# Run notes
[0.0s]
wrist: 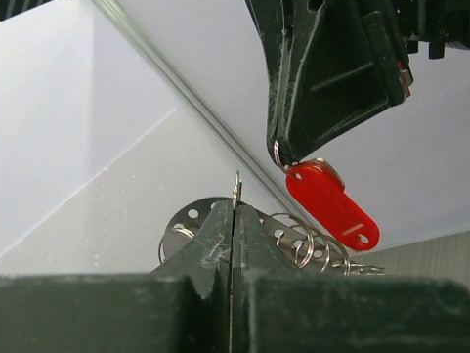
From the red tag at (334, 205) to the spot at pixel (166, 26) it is 83.6 centimetres.
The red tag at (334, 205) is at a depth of 16.5 centimetres.
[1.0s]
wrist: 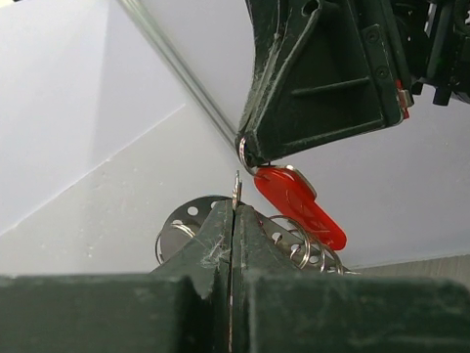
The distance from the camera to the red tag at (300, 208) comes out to 15.3 centimetres.
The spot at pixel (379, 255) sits 93.6 centimetres from the camera.
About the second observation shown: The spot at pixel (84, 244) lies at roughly 70.0 centimetres from the camera.
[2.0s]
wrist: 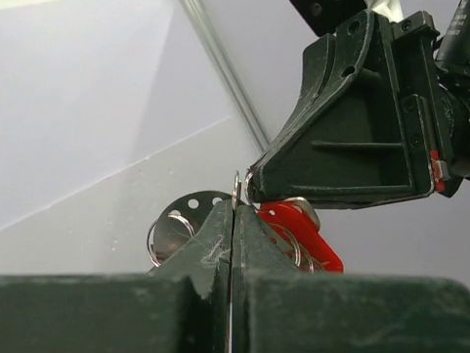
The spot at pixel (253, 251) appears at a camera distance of 9.5 centimetres.
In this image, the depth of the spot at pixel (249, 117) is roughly 95.4 centimetres.
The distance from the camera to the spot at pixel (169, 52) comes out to 86.4 centimetres.
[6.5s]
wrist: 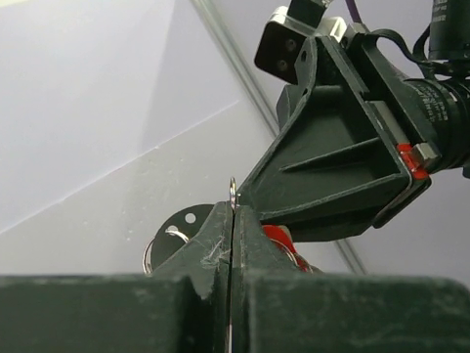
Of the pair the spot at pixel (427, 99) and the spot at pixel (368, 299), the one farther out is the spot at pixel (427, 99).
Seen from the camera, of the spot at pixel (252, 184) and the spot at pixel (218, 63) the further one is the spot at pixel (218, 63).
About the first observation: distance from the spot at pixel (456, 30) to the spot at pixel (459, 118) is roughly 52.1 centimetres
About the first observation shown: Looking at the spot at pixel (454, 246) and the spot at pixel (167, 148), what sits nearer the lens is the spot at pixel (454, 246).
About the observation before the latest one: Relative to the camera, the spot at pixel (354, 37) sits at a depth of 19.6 centimetres.
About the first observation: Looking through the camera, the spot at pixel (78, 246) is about 70.4 centimetres away.
